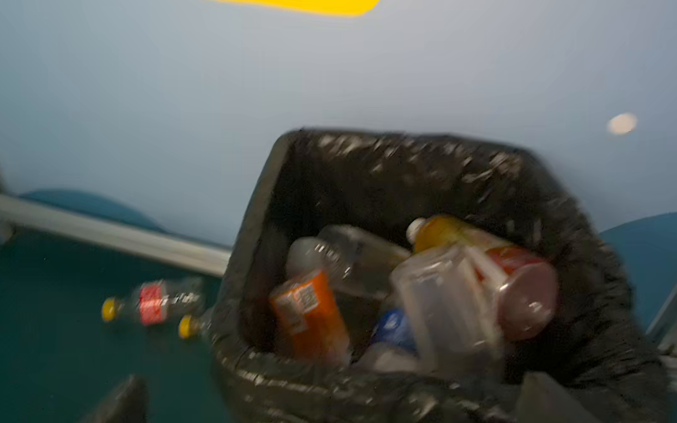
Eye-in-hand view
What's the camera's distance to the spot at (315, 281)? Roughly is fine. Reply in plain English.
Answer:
Around 390 mm.
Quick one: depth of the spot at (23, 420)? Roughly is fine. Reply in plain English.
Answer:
617 mm or so.
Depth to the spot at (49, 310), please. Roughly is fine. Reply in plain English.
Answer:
Maybe 747 mm.
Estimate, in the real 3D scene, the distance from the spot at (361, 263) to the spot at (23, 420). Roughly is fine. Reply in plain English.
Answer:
About 540 mm.
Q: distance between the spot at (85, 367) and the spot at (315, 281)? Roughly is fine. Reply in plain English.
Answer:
Looks like 499 mm.
